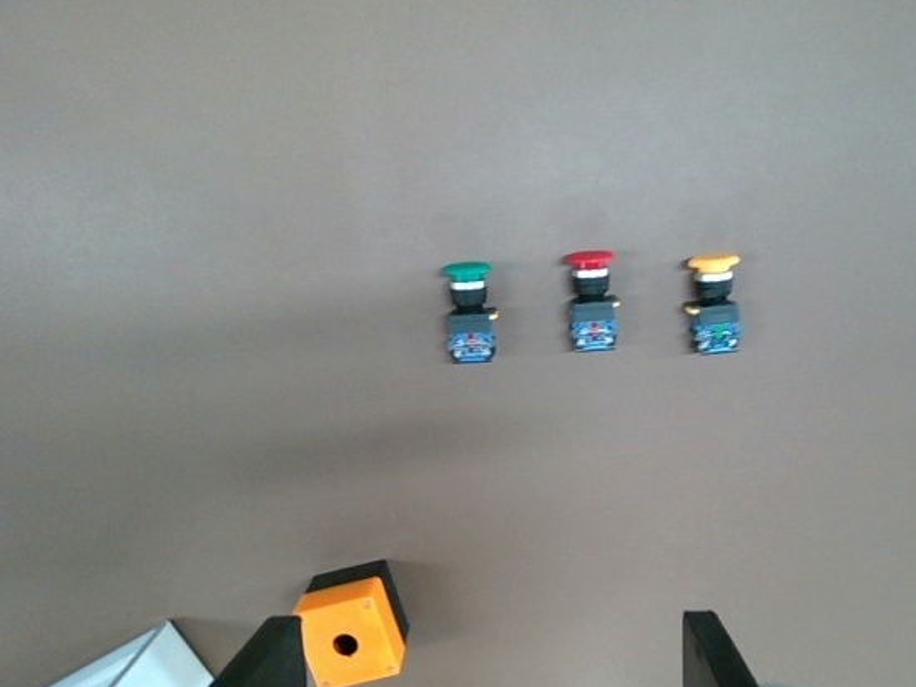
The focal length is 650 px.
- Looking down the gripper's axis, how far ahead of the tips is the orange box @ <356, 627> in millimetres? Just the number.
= 351
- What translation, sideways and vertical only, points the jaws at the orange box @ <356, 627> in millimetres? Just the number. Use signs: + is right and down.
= -135, 179
